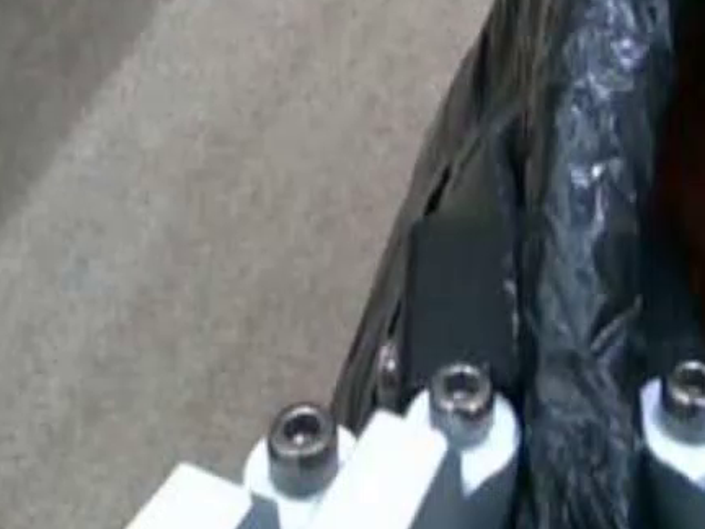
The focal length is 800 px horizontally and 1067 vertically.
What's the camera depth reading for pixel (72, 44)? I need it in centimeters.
The depth is 50.0 cm.
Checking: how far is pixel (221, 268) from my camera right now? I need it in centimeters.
Roughly 44.7 cm from the viewpoint.
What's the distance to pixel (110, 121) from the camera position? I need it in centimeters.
Around 48.1 cm.
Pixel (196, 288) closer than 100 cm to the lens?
yes
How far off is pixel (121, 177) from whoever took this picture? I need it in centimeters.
Maybe 46.8 cm.
